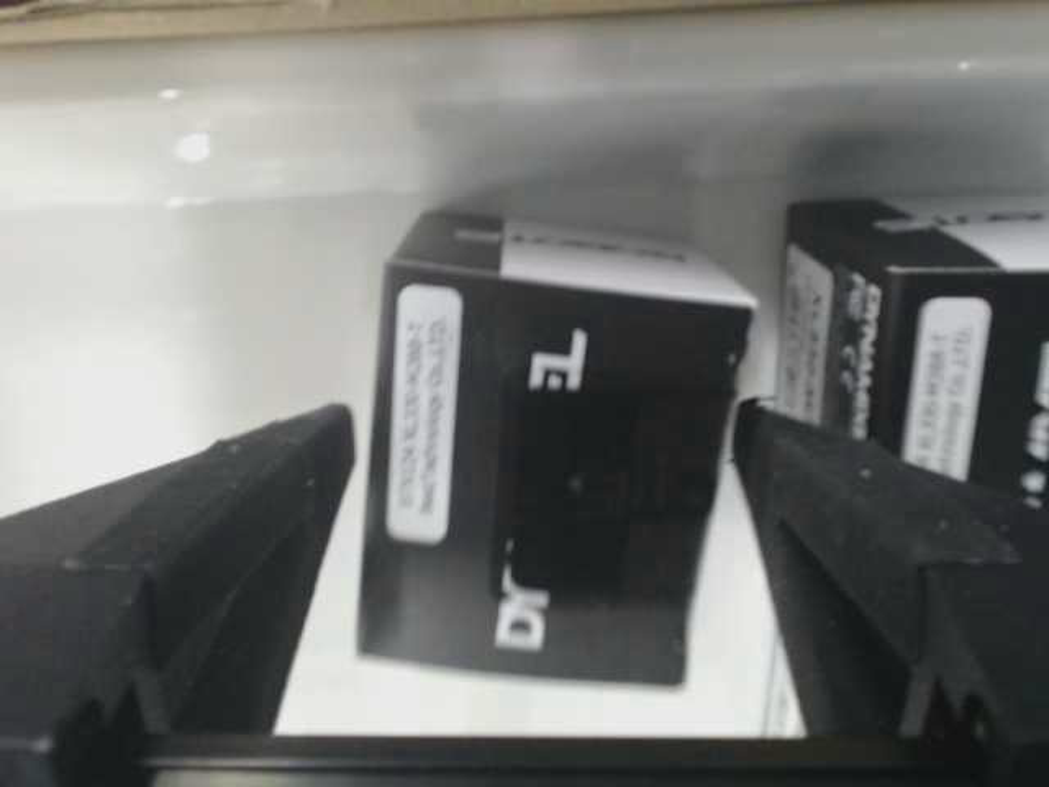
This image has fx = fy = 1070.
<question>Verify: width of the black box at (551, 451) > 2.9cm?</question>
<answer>yep</answer>
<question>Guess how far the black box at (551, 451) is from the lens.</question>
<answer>Its depth is about 13.9cm.</answer>
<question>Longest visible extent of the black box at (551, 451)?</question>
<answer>Roughly 6.5cm.</answer>
